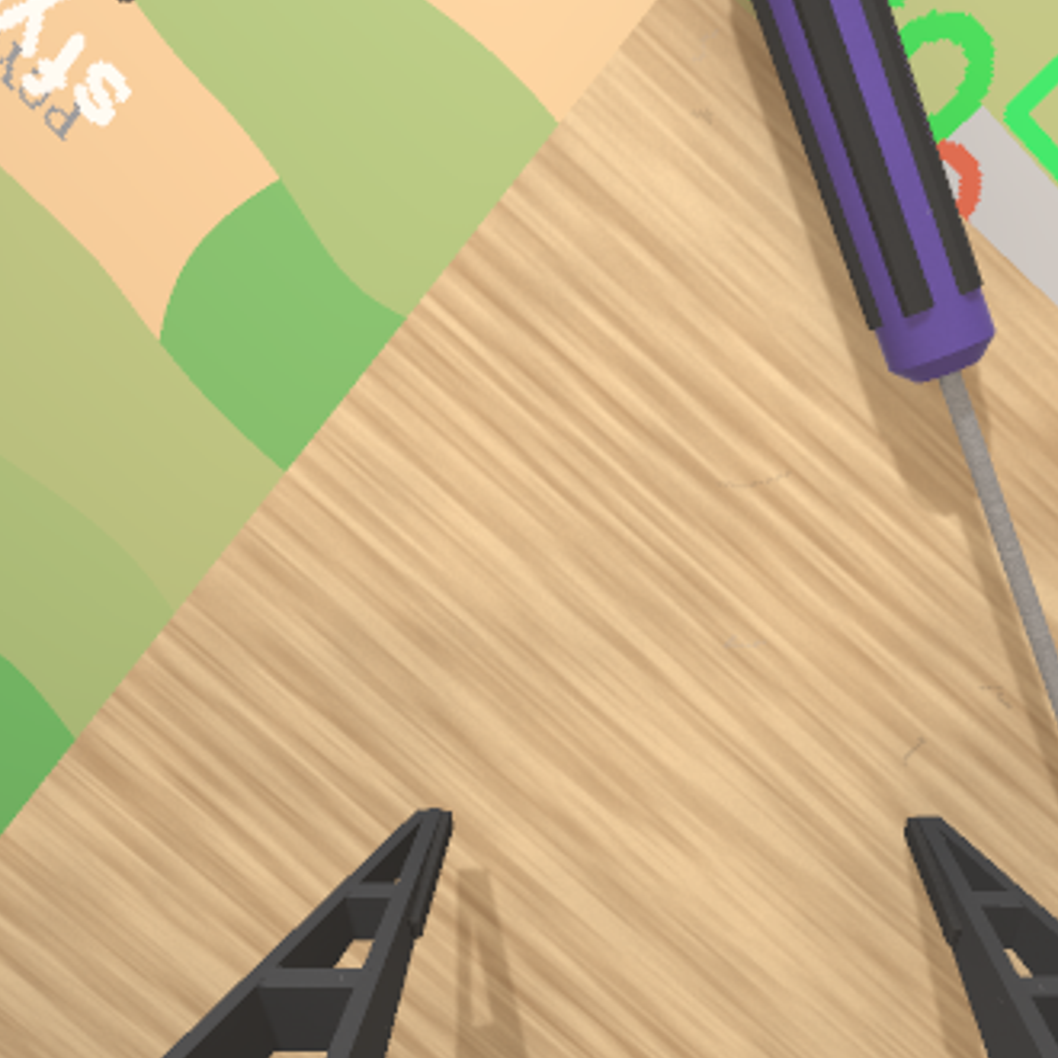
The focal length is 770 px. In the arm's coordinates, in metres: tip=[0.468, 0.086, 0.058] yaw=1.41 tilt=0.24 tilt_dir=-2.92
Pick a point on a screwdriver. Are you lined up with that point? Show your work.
Screwdriver: at (873, 158)
Where the gripper would land: (681, 800)
Error right in the picture ≈ 0.023 m
Error up in the picture ≈ 0.107 m
Picture right, in the arm's axes = (cos(yaw), sin(yaw)) = (cos(1.41), sin(1.41)) = (0.160, 0.987)
Picture up, in the arm's axes = (-sin(yaw), cos(yaw)) = (-0.987, 0.160)
Move = error right · picture right + error up · picture up = 0.023 · (0.160, 0.987) + 0.107 · (-0.987, 0.160) = (-0.102, 0.040) m
New position = tip + move = (0.468, 0.086) + (-0.102, 0.040) = (0.366, 0.126) m
Distance to move = √((-0.102)² + 0.040²) = 0.110 m
Lined up (within 0.02 m)? 0.110 ≥ 0.02, so no
